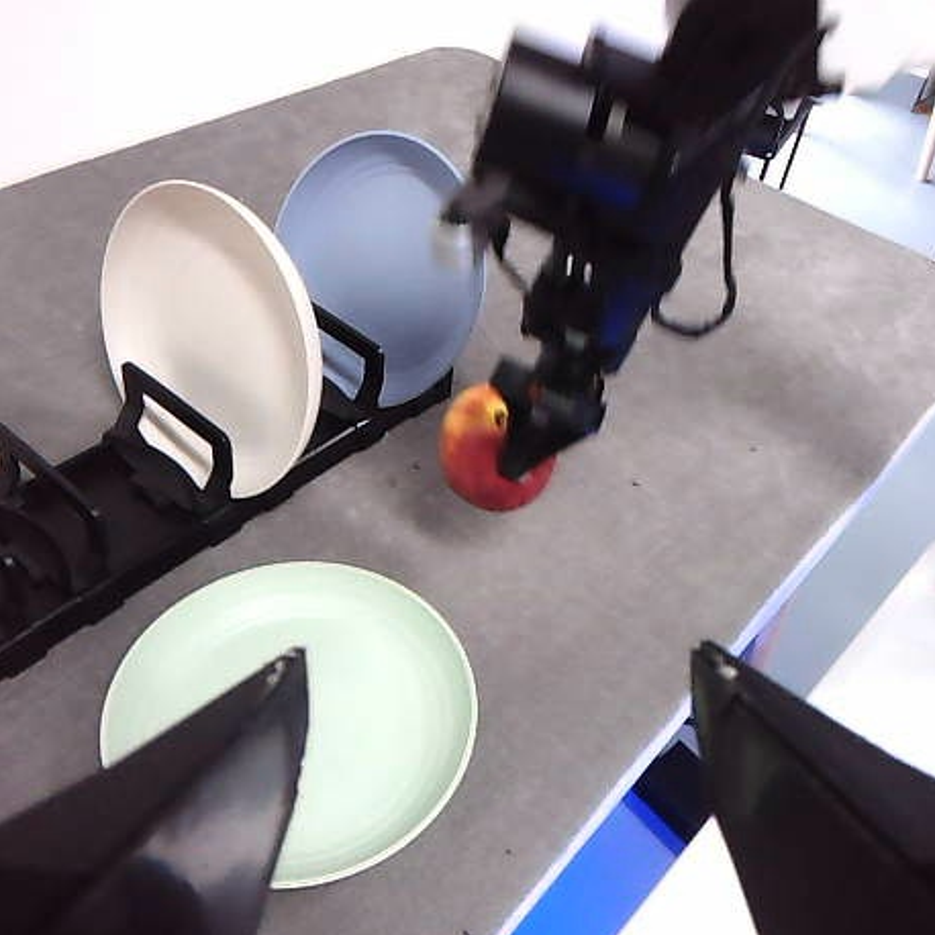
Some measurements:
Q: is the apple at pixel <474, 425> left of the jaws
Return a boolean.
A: true
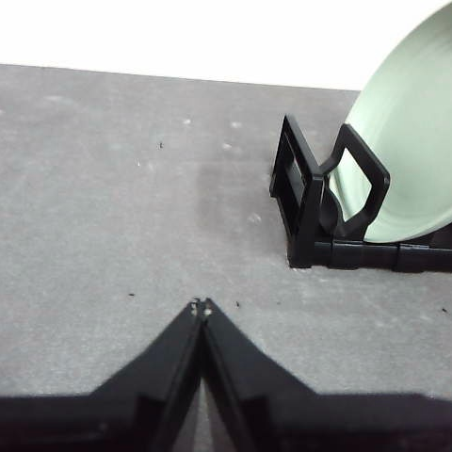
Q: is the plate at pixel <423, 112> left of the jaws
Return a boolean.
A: false
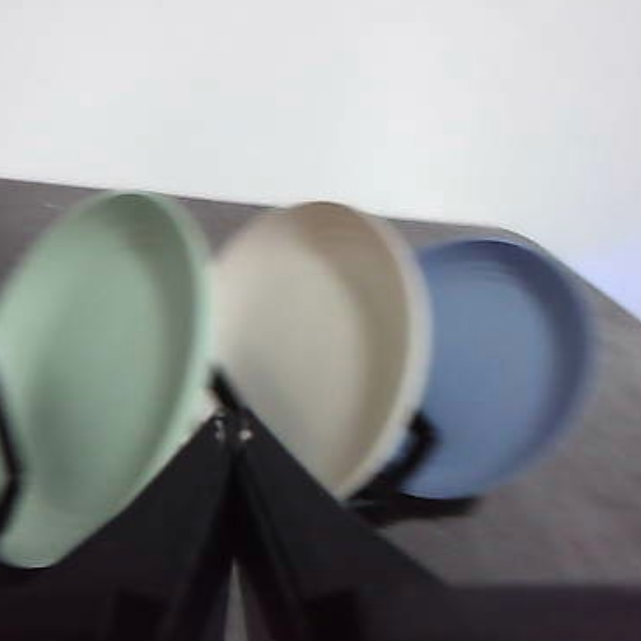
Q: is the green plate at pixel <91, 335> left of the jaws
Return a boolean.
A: true
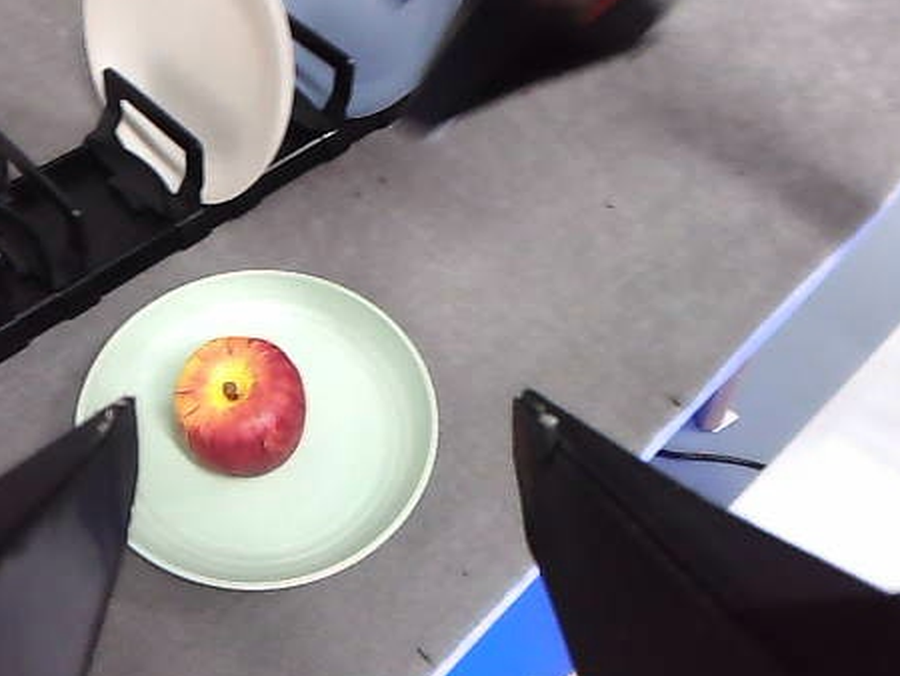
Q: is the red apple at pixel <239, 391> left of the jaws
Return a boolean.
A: true
